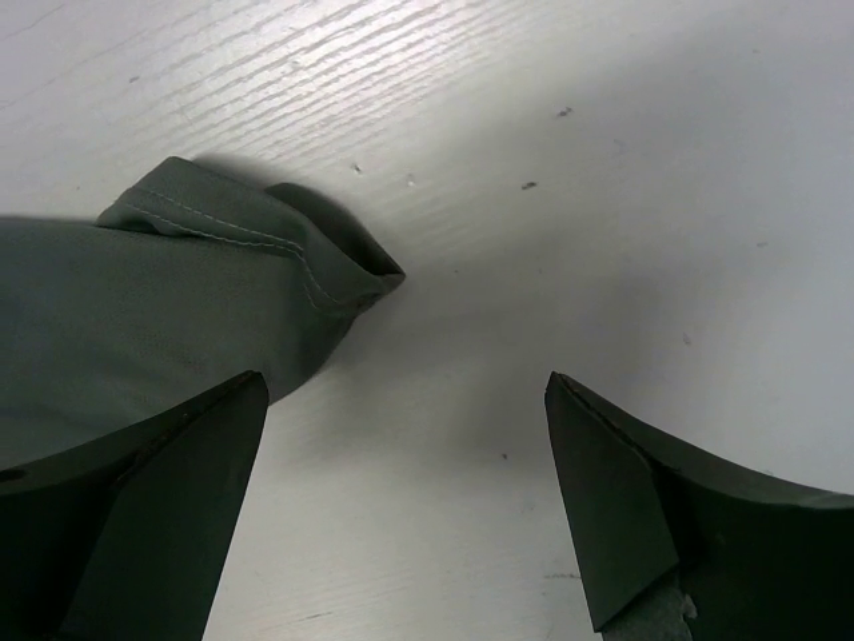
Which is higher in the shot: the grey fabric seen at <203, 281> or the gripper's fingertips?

The grey fabric seen at <203, 281>

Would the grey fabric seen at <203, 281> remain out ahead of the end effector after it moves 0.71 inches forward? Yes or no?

Yes

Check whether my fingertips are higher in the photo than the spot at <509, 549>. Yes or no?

Yes

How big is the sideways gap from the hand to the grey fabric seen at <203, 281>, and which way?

Left 2.7 inches

